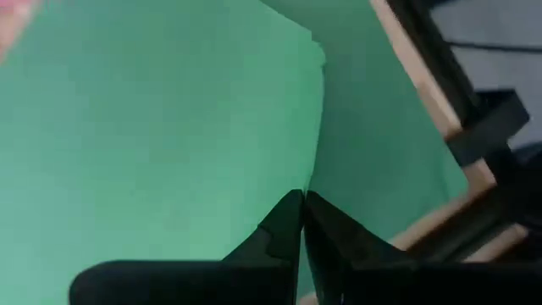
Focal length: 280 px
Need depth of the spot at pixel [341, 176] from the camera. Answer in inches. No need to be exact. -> About 7 inches from the camera.
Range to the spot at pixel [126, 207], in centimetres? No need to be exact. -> Estimated at 18 centimetres.
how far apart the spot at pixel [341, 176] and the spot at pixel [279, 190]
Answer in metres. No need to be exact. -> Roughly 0.04 metres in a straight line.
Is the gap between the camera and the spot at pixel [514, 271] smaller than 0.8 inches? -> no
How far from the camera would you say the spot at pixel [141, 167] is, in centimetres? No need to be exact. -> The spot at pixel [141, 167] sits about 17 centimetres away.
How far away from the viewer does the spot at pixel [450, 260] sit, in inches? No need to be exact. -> About 8 inches.
